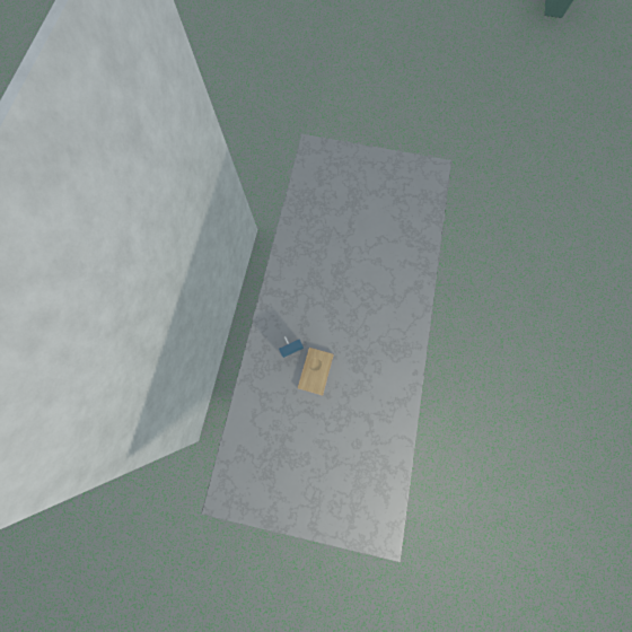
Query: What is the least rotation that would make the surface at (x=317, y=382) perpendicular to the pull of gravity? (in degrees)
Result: 0
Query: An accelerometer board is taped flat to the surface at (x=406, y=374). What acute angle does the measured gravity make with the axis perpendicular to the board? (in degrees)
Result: 0
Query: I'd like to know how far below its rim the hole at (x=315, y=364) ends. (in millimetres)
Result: 5
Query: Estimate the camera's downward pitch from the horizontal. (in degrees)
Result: 77
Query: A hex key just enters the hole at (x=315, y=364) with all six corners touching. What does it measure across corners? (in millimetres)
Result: 35
